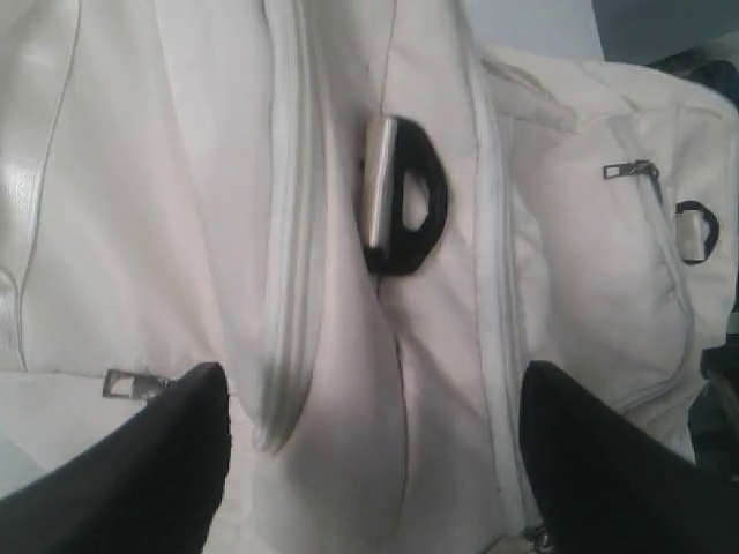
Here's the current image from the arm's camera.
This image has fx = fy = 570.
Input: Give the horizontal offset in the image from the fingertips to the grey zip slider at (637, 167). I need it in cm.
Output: right 19.2 cm
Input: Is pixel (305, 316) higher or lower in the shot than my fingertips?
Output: higher
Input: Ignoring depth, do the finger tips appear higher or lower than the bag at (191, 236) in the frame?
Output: lower
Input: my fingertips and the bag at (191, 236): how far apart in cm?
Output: 15.7 cm
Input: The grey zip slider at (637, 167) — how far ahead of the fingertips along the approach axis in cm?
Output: 30.4 cm
